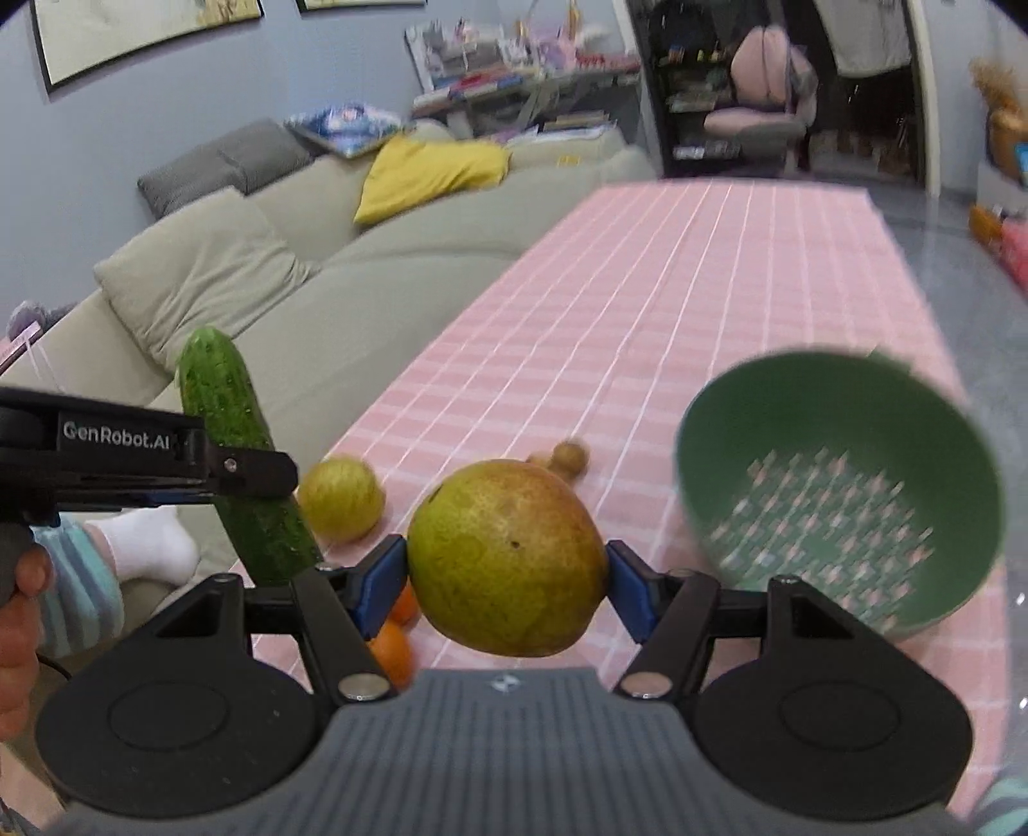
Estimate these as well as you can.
I want to know how far the pear is from the camera. In cm, please. 11.1 cm
Grasp planning: width of the pear, in cm? 5.1 cm
Which has the larger depth value, the counter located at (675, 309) or the green colander? the counter
